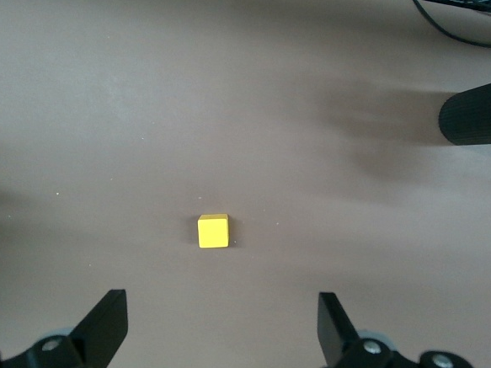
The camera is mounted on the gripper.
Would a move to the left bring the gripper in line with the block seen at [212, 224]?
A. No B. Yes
B
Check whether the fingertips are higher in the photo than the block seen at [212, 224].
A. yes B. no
B
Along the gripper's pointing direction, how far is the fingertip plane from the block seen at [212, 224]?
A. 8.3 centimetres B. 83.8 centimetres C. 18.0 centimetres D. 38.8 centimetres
D
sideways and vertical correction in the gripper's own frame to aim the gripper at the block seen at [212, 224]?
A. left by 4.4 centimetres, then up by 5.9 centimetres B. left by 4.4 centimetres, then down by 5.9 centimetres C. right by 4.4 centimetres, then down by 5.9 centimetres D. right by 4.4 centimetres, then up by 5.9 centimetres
B
